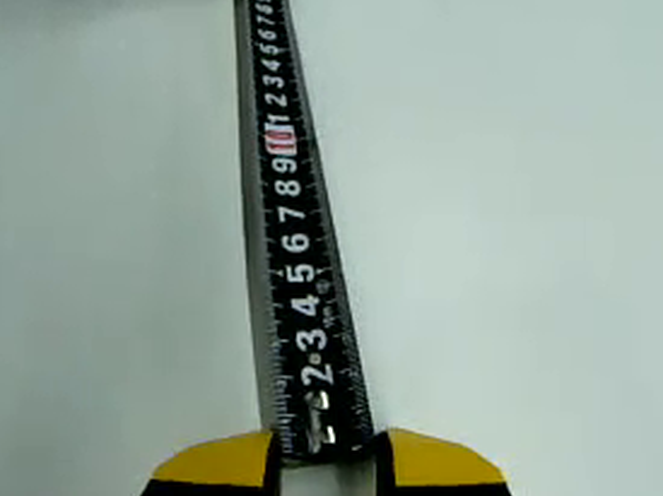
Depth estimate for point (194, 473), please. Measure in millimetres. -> It's 88 mm away.
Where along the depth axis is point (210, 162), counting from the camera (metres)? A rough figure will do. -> I'd say 0.17 m.
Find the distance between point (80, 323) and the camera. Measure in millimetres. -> Somewhere near 145 mm.
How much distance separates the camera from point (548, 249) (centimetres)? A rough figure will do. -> 16 cm or so.
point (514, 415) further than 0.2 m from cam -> No
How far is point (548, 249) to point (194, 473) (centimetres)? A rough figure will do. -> Estimated: 13 cm.
